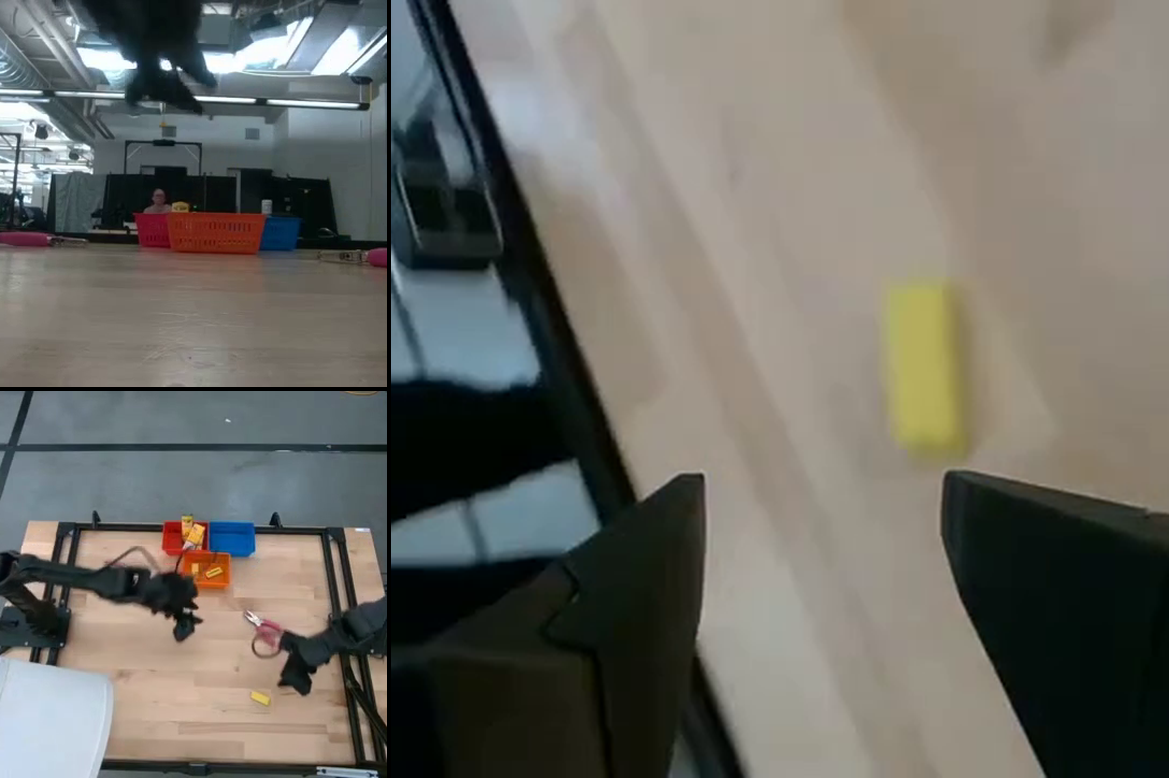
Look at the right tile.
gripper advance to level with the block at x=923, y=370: 11 cm
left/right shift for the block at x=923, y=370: 4 cm right
